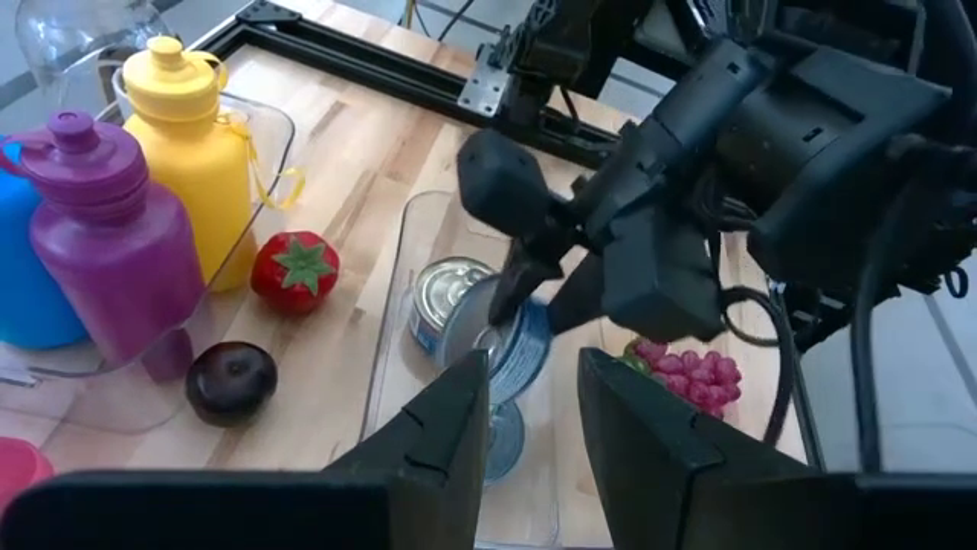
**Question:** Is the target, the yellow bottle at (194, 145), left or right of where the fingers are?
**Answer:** left

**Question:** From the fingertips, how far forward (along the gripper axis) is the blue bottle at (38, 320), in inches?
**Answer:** 7.6 in

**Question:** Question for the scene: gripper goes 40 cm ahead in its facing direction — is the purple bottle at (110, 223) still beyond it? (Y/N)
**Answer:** N

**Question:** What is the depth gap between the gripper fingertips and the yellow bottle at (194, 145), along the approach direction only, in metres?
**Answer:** 0.221 m

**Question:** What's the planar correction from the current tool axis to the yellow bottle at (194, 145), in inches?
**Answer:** 7.8 in left, 1.2 in up

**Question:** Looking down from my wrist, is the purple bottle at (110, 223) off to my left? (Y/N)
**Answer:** Y

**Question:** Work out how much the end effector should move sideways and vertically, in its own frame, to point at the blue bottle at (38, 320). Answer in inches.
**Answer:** 12.0 in left, 3.1 in down

